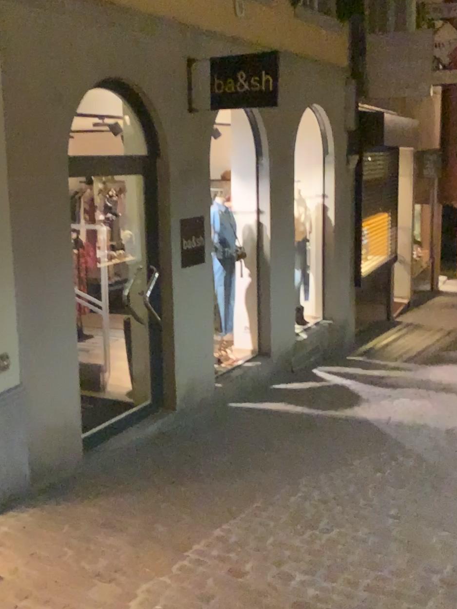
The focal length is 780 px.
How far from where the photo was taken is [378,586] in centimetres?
364

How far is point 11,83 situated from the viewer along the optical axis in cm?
442

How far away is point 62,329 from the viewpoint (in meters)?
4.88

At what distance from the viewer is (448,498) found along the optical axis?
479 centimetres

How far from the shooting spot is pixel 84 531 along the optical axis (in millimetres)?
4106

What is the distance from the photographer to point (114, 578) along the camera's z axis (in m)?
3.59

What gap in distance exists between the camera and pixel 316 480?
4995mm

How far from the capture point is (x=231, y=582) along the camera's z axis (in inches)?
142

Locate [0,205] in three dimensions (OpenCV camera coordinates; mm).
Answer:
(-1286, -562, 4328)

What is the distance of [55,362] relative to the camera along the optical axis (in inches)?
191
